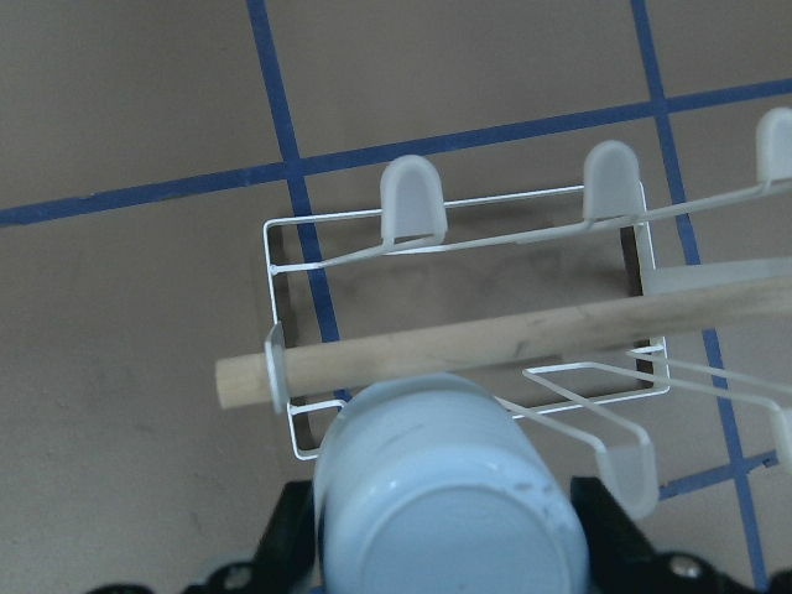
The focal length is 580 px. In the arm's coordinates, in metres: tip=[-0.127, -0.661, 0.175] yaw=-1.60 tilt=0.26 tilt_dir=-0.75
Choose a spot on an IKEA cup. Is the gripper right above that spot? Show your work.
IKEA cup: pixel (446, 496)
Spot straight below the gripper: (440, 504)
Error right in the picture ≈ -0.006 m
Error up in the picture ≈ 0.011 m
Picture right, in the arm's axes = (cos(yaw), sin(yaw)) = (cos(-1.60), sin(-1.60)) = (-0.029, -1.000)
Picture up, in the arm's axes = (-sin(yaw), cos(yaw)) = (1.000, -0.029)
Move = error right × picture right + error up × picture up = -0.006 × (-0.029, -1.000) + 0.011 × (1.000, -0.029) = (0.011, 0.006) m
Target = tip + move = (-0.127, -0.661) + (0.011, 0.006) = (-0.116, -0.655) m
Length of the move = √(0.011² + 0.006²) = 0.013 m
Lined up (within 0.02 m)? 0.013 < 0.02, so yes
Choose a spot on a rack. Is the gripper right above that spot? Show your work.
Rack: pixel (433, 204)
Spot straight below the gripper: (440, 504)
Error right in the picture ≈ 0.003 m
Error up in the picture ≈ 0.088 m
Picture right, in the arm's axes = (cos(yaw), sin(yaw)) = (cos(-1.60), sin(-1.60)) = (-0.029, -1.000)
Picture up, in the arm's axes = (-sin(yaw), cos(yaw)) = (1.000, -0.029)
Move = error right × picture right + error up × picture up = 0.003 × (-0.029, -1.000) + 0.088 × (1.000, -0.029) = (0.088, -0.006) m
Target = tip + move = (-0.127, -0.661) + (0.088, -0.006) = (-0.039, -0.667) m
Length of the move = √(0.088² + (-0.006)²) = 0.088 m
Lined up (within 0.02 m)? 0.088 ≥ 0.02, so no
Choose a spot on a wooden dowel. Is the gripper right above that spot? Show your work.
Wooden dowel: pixel (495, 340)
Spot straight below the gripper: (440, 504)
Error right in the picture ≈ 0.017 m
Error up in the picture ≈ 0.046 m
Picture right, in the arm's axes = (cos(yaw), sin(yaw)) = (cos(-1.60), sin(-1.60)) = (-0.029, -1.000)
Picture up, in the arm's axes = (-sin(yaw), cos(yaw)) = (1.000, -0.029)
Move = error right × picture right + error up × picture up = 0.017 × (-0.029, -1.000) + 0.046 × (1.000, -0.029) = (0.046, -0.018) m
Target = tip + move = (-0.127, -0.661) + (0.046, -0.018) = (-0.081, -0.679) m
Length of the move = √(0.046² + (-0.018)²) = 0.049 m
Lined up (within 0.02 m)? 0.049 ≥ 0.02, so no
